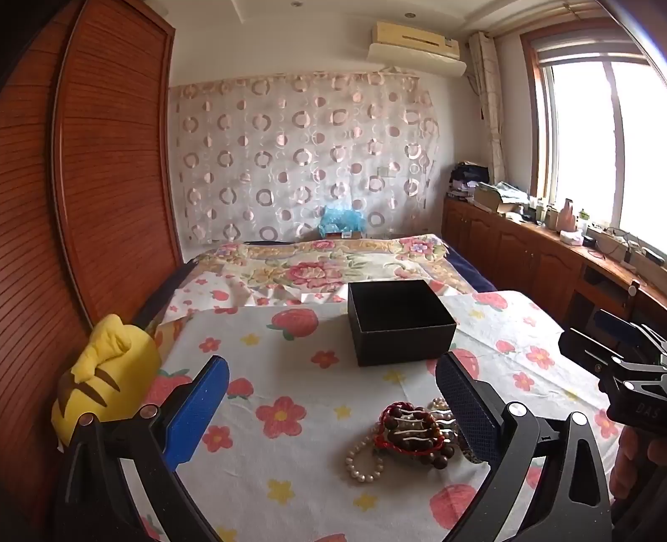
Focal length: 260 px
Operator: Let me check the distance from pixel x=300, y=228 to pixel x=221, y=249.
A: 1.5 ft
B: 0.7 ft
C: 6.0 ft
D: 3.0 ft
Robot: D
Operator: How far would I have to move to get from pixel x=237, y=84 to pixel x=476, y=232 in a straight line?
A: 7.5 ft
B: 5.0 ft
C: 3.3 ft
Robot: A
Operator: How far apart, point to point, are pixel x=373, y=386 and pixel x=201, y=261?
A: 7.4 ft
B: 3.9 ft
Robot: B
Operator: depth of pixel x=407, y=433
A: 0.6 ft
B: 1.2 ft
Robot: A
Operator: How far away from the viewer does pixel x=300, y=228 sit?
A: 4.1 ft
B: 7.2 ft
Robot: B
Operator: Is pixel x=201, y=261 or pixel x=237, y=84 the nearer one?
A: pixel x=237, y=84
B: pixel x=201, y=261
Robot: B
